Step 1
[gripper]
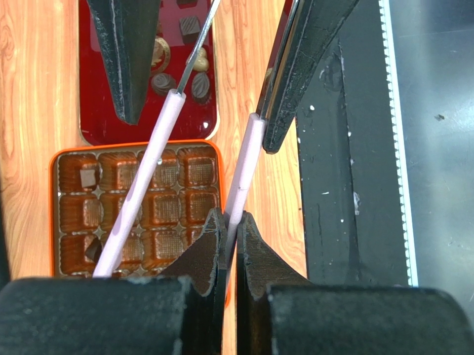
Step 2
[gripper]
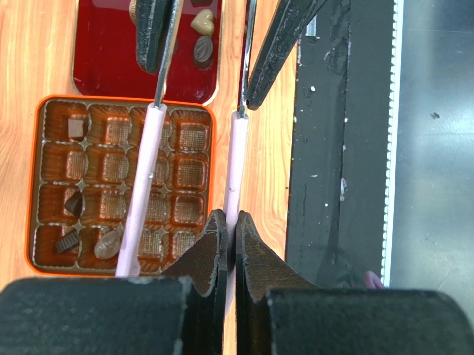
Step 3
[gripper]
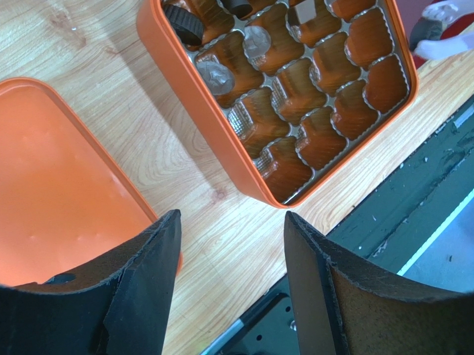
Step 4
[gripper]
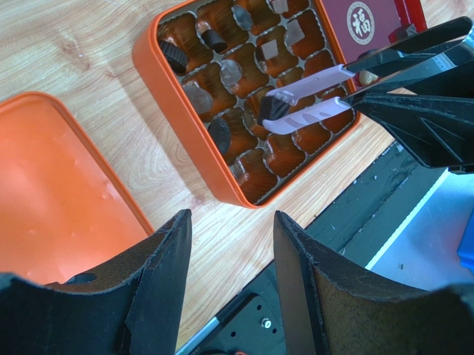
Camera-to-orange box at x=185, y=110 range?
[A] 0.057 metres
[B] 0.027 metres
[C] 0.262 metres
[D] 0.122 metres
[C]
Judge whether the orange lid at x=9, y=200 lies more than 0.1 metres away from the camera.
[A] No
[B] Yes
[B]
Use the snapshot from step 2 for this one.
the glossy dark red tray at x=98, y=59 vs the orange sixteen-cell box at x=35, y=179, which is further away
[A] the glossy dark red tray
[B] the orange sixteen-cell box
[A]
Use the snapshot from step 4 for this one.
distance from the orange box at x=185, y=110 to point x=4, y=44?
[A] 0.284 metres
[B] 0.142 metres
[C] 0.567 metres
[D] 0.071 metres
[B]
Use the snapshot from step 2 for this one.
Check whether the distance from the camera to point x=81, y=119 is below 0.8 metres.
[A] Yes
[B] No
[A]
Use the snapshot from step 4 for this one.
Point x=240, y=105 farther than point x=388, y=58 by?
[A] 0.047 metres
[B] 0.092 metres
[B]
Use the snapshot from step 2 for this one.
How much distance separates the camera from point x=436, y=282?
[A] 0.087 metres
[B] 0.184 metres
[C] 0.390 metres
[C]
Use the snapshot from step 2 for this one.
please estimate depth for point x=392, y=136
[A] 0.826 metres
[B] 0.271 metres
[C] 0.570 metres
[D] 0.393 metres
[D]
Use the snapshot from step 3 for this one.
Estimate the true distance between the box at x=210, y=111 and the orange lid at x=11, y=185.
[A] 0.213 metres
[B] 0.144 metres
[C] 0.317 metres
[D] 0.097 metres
[B]
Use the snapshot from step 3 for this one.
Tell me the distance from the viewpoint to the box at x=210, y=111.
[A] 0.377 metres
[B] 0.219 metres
[B]
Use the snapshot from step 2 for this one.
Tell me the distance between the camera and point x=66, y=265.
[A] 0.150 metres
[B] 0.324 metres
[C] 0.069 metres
[B]
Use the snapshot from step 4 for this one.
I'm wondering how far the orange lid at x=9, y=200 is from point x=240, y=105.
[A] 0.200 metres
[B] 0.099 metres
[A]
